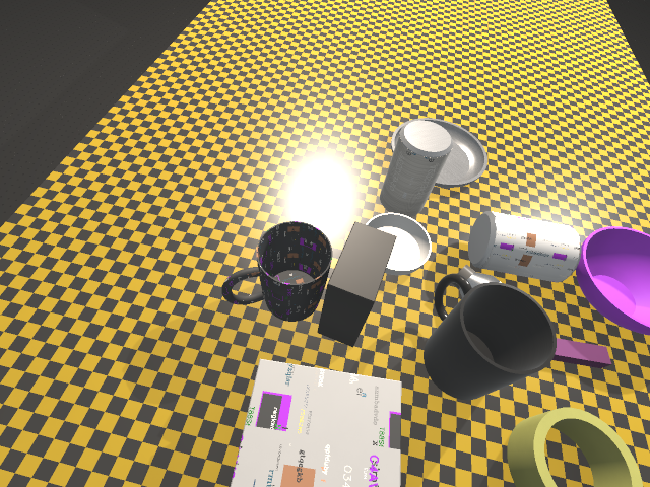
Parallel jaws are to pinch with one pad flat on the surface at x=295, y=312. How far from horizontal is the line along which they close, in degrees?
4 deg

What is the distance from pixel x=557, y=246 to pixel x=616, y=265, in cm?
13.9 centimetres

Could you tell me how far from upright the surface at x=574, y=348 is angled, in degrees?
90 deg

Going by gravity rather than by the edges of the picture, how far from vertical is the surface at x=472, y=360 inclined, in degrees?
1 deg

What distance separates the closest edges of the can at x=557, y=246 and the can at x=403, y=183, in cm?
7.0 centimetres

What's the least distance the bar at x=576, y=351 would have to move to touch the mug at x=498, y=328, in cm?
5.3 centimetres

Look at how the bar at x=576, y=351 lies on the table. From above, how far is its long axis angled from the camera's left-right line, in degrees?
8 deg

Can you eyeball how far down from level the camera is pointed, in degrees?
55 deg

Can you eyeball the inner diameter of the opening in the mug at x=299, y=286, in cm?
7.2 centimetres

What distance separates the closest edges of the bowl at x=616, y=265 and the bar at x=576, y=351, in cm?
3.0 centimetres

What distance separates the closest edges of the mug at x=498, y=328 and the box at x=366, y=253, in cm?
6.2 centimetres

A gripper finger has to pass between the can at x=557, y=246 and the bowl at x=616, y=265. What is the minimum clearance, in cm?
0.7 centimetres

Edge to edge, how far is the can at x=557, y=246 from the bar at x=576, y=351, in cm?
7.3 centimetres

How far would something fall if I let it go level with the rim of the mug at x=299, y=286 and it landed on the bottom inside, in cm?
9.3 centimetres

